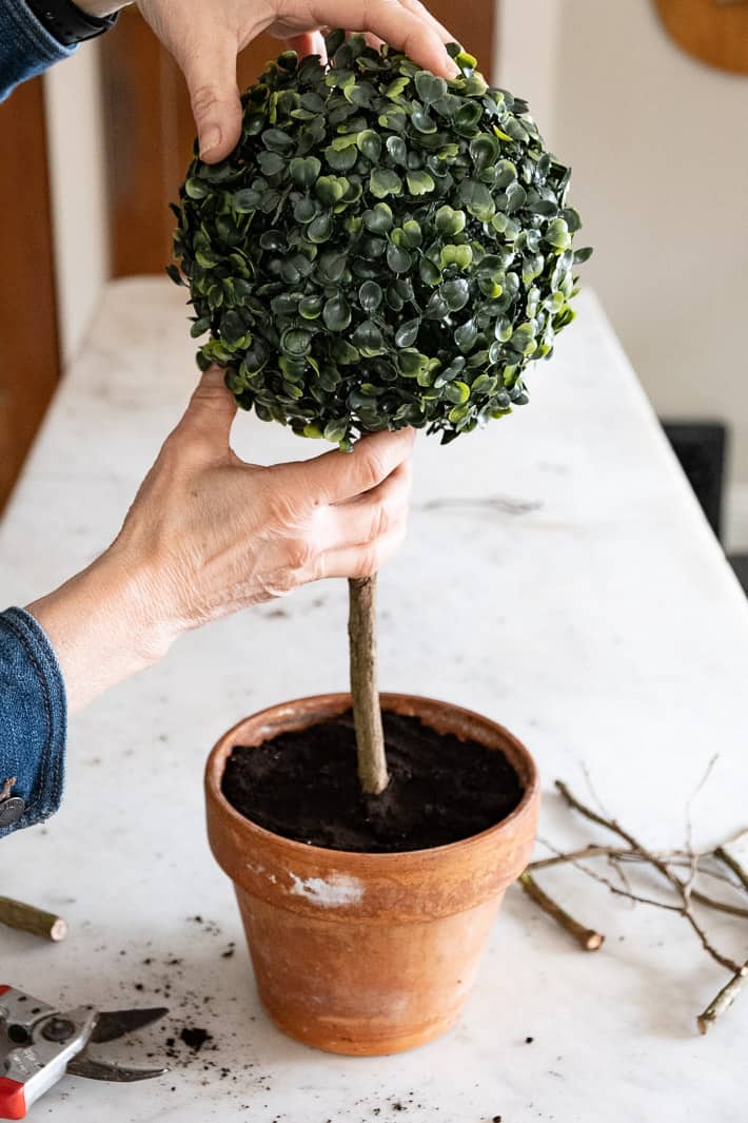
Estimate the true distance between the terracotta pot @ (367, 906) and the green topiary ball @ (378, 247).

Around 29.4 cm

Estimate the true distance between the point at (158, 545) and the pot rim @ (366, 856).

Around 17.5 cm

Estimate the true distance between the point at (720, 957) and the point at (545, 225).

Around 37.3 cm

